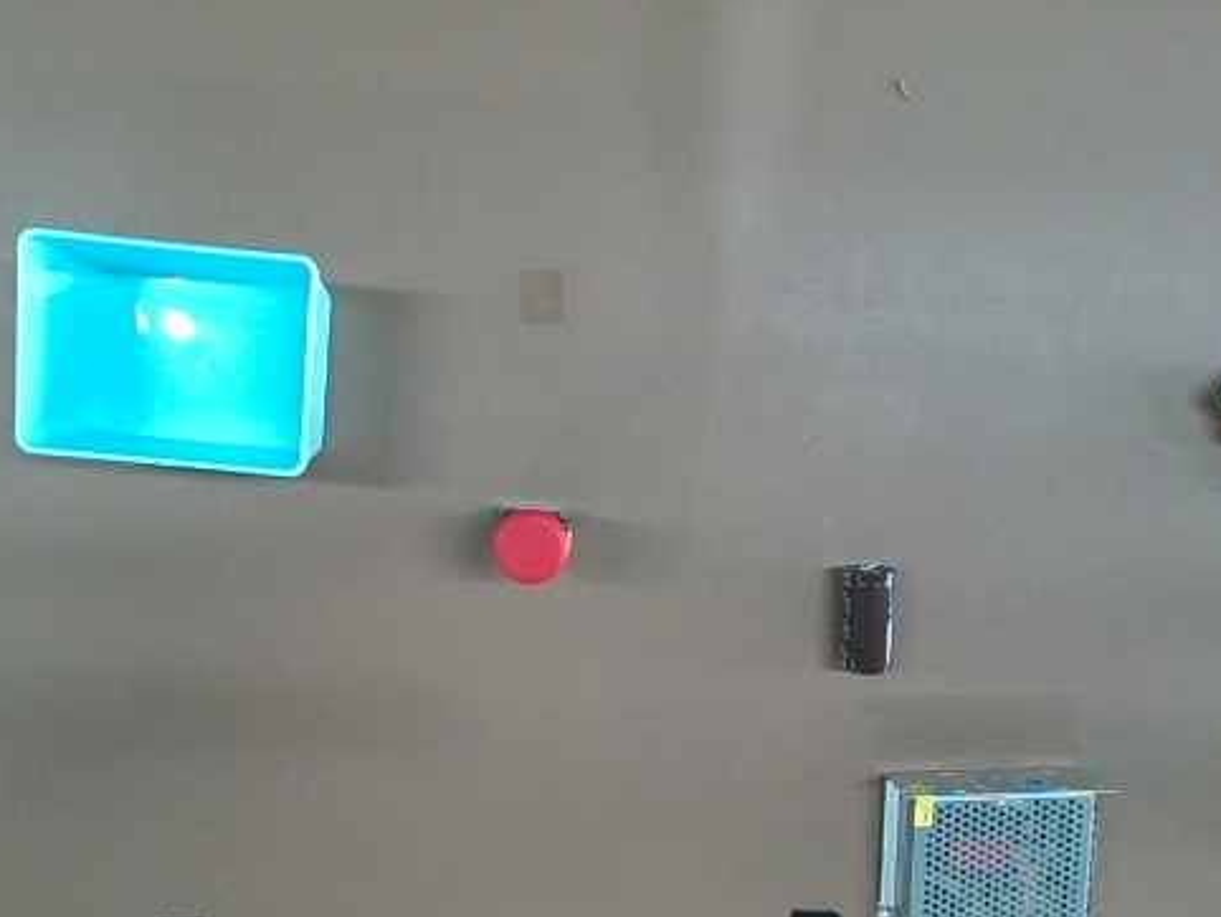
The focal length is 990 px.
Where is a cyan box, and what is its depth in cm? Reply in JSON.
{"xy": [165, 350], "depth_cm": 55.5}
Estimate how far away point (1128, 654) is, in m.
0.603
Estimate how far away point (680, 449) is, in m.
0.572
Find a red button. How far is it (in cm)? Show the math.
Location: (533, 543)
Endpoints: (491, 537), (571, 553)
Apparent size = sqrt((571 - 491)^2 + (553 - 537)^2) = 82 px
Real size ≈ 4.2 cm
Distance = focal length * real size / apparent size = 990 * 4.2 / 82 = 50.7 cm
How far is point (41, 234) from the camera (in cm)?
48.0
